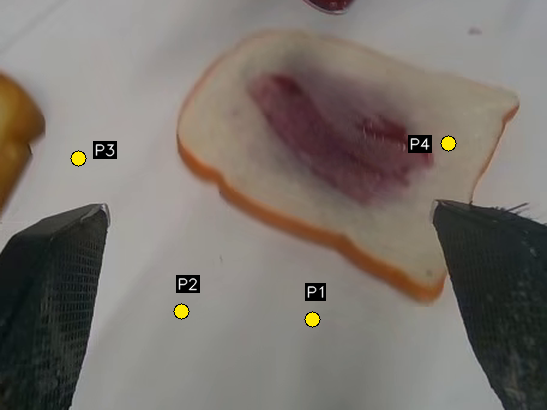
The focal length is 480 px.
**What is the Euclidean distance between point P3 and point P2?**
Estimated: 9.5cm.

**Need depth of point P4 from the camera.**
21.1cm, roughly.

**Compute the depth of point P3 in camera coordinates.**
I'd say 22.5cm.

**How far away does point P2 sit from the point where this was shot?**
About 18.7cm from the camera.

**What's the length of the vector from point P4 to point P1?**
My estimate is 9.6cm.

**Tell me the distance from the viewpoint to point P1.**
18.5cm, roughly.

